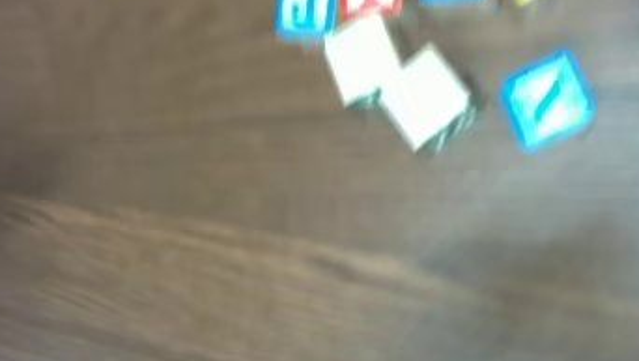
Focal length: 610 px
Checking: how far is the surface at column 206, row 129 from my camera right now in inches?
Approximately 13.5 inches
Checking: how far is the surface at column 410, row 193 from my camera right now in inches?
Approximately 11.5 inches
Checking: how far is the surface at column 2, row 2 from my camera right now in inches?
Approximately 16.4 inches
Checking: how far is the surface at column 548, row 163 from my camera right now in inches?
Approximately 10.4 inches
Checking: how far is the surface at column 277, row 348 from my camera right now in inches?
Approximately 12.5 inches
Checking: how far is the surface at column 114, row 262 from my camera right now in inches?
Approximately 14.5 inches
Check whether the distance from the camera to the surface at column 550, row 77 is below 20 inches.
Yes
Estimate, in the real 3D scene, the distance from the surface at column 206, row 129 to the surface at column 550, row 77. In inches, please.
Approximately 7.4 inches
